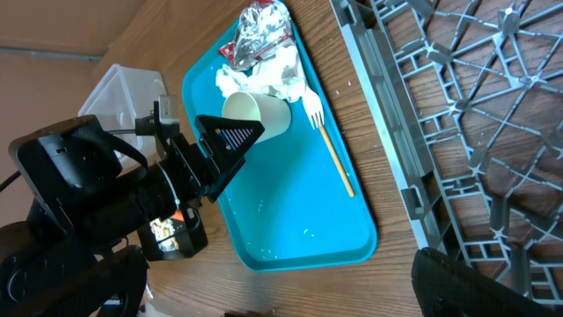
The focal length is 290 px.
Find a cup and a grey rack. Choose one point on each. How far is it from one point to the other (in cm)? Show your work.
Cup: pixel (247, 106), depth ≈ 40.2 cm
Grey rack: pixel (407, 129), depth ≈ 28.5 cm
Gap in the image plane ≈ 17.9 cm
Depth gap = 40.2 - 28.5 = 11.7 cm
Total distance = √(gap in the image plane² + depth gap²) = √(17.9² + 11.7²) = 21.4 cm
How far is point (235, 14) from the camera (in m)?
0.480
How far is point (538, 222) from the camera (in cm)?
25.9
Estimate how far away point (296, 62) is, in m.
0.393
